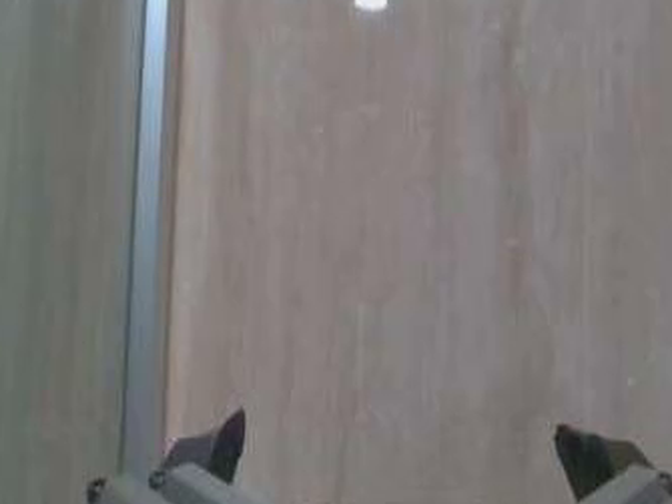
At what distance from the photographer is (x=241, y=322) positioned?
1.651 feet

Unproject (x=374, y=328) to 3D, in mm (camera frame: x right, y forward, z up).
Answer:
(29, 502, -44)

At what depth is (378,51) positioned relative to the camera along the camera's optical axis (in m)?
0.54

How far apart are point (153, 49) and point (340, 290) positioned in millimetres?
194

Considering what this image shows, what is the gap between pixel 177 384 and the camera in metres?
0.50

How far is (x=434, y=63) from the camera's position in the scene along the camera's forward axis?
21.19 inches

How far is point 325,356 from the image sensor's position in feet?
1.64

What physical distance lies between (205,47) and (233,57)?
24mm

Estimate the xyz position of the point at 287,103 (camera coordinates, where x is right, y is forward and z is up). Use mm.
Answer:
(-40, 530, 91)

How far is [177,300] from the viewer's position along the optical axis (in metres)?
0.51

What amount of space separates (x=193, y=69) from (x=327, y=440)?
0.25 m

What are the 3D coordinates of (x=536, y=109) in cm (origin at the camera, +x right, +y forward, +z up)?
(16.8, 53.4, 9.0)

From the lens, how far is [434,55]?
1.770ft

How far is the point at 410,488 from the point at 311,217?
17.3 cm

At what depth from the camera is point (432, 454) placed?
487 mm

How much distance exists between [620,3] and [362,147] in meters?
0.25

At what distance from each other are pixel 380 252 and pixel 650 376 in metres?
0.23

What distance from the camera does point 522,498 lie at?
19.06 inches
